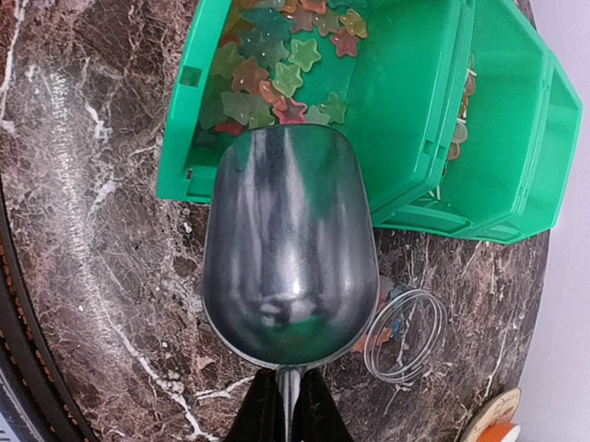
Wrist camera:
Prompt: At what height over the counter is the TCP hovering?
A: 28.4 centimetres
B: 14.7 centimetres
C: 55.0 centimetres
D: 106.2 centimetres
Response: B: 14.7 centimetres

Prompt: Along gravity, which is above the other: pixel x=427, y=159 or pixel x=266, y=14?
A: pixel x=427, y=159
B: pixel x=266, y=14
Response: A: pixel x=427, y=159

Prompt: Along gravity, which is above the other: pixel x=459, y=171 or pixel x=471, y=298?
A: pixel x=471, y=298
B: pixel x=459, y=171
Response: B: pixel x=459, y=171

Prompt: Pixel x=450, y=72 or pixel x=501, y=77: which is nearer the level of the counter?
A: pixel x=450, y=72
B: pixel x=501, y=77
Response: B: pixel x=501, y=77

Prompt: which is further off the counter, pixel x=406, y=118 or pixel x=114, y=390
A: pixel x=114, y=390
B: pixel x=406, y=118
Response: B: pixel x=406, y=118

